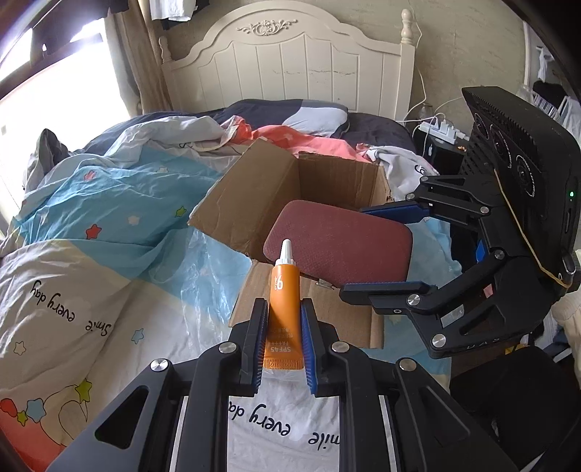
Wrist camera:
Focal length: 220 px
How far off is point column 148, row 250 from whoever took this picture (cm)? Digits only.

42.9

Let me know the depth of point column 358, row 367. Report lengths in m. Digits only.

0.066

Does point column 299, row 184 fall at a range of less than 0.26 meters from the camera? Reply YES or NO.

NO

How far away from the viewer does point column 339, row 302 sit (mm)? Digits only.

201

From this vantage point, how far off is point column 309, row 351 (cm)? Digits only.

7.9

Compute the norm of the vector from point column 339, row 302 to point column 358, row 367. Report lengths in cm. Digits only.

13.8

